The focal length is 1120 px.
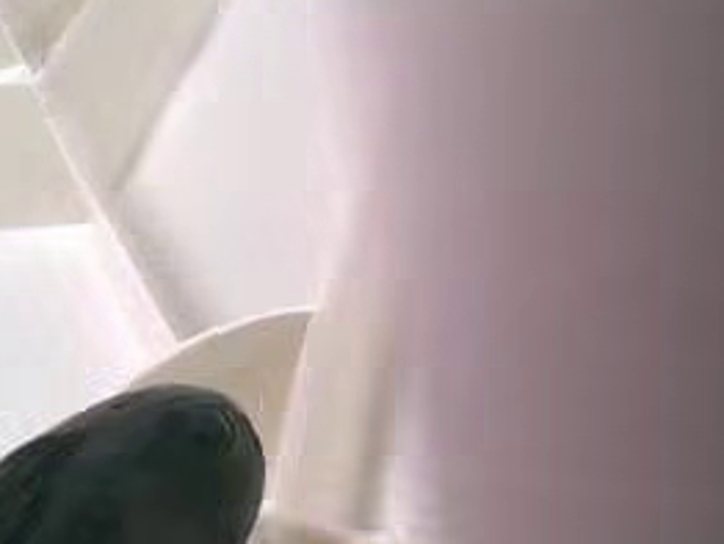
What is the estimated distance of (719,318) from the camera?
5.7 centimetres

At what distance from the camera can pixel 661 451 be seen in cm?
6.2

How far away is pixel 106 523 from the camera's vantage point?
72mm

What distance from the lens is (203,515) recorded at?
0.081 meters

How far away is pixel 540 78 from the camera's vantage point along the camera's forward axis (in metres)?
0.070

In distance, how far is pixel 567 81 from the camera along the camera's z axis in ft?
0.218
